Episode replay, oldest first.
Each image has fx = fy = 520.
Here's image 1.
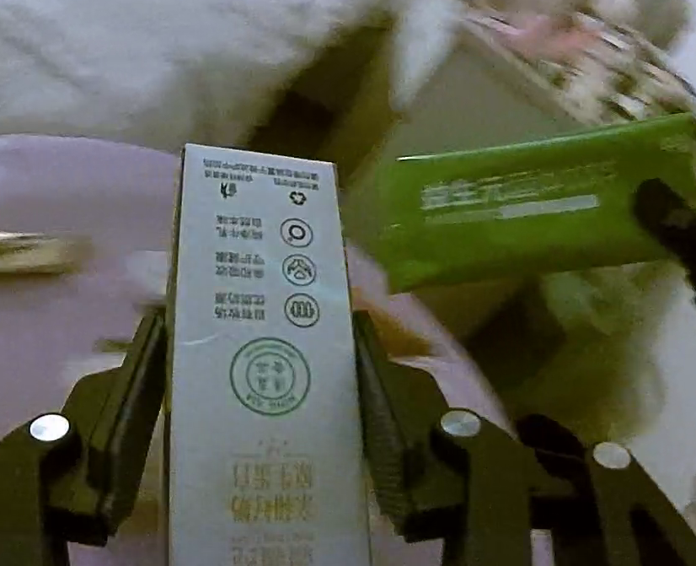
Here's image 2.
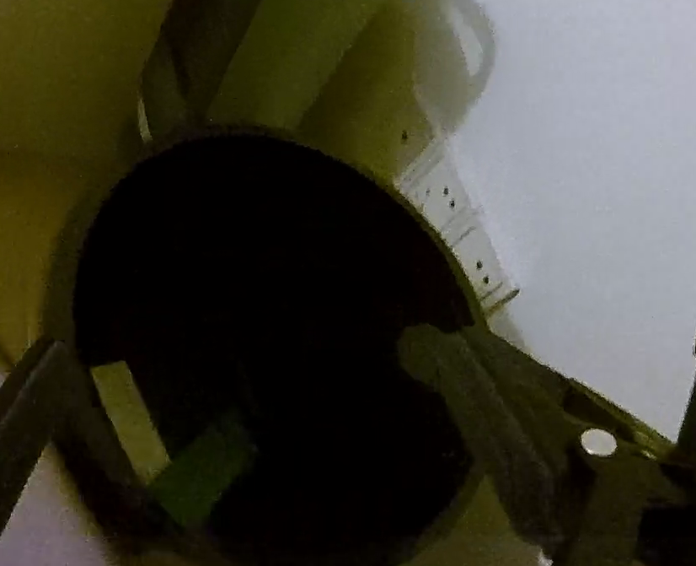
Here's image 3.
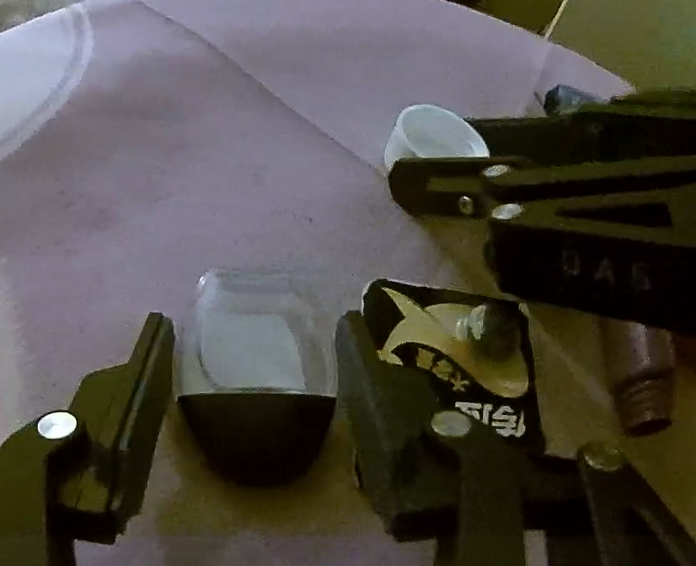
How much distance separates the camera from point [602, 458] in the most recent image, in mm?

75

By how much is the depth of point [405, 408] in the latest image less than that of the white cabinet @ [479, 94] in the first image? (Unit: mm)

678

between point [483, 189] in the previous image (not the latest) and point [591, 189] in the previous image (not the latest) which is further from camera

point [483, 189] in the previous image (not the latest)

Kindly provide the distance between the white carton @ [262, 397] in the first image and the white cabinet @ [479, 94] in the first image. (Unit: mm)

770

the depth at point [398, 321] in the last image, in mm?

148

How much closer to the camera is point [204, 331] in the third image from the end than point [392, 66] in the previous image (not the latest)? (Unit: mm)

495

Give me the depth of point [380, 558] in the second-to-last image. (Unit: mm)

228

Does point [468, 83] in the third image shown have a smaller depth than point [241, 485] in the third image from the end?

no

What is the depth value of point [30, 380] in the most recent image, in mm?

104

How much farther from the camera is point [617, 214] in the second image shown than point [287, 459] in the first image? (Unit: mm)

295

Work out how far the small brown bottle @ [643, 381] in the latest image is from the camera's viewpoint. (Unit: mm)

156

